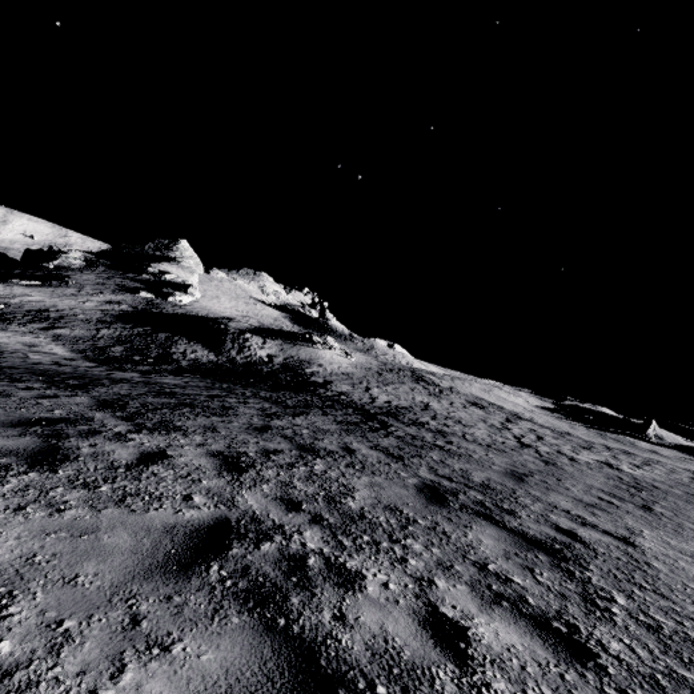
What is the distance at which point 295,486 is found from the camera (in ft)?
18.3

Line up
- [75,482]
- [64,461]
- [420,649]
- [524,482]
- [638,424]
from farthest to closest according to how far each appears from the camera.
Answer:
1. [638,424]
2. [524,482]
3. [64,461]
4. [75,482]
5. [420,649]

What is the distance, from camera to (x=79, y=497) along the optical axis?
3.86 m

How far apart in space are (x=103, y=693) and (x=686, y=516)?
12.3m

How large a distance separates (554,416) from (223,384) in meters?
43.3

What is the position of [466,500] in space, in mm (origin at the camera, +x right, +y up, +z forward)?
(1902, -2428, 6769)

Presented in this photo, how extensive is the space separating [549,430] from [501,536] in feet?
84.9

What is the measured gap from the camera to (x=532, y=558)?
4815 millimetres

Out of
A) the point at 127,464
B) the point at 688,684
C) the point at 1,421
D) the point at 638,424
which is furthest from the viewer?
the point at 638,424

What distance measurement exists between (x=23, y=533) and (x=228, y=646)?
1807 millimetres

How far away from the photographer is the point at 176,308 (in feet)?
173

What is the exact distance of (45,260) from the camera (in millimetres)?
63101

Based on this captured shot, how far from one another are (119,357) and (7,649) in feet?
87.4

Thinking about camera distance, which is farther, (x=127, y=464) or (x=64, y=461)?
(x=127, y=464)

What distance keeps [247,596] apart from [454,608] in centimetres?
161

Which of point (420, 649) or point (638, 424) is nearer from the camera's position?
point (420, 649)

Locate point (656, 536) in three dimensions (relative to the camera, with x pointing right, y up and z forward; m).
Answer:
(5.26, -3.22, 7.24)

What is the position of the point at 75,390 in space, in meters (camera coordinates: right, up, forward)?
(-6.00, -0.98, 9.57)

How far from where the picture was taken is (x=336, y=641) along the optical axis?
2600mm

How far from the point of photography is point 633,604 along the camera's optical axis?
13.7ft

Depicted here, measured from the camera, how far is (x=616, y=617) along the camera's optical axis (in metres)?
3.82

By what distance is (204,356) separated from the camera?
102ft

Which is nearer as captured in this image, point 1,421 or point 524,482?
point 1,421
